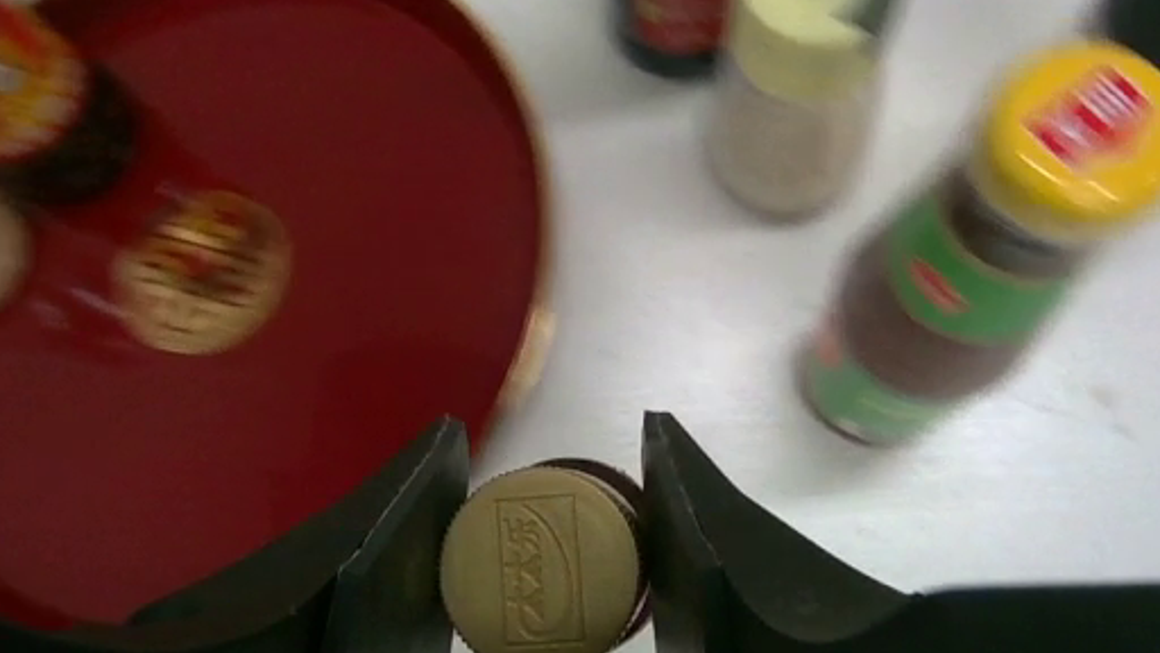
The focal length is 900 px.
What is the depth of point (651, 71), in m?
0.37
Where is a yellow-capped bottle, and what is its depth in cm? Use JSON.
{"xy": [950, 291], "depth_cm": 18.6}
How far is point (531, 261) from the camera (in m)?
0.35
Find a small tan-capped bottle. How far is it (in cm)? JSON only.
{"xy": [542, 579], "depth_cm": 12.1}
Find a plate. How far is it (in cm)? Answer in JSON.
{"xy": [64, 470], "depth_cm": 34.6}
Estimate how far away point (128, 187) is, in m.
0.38
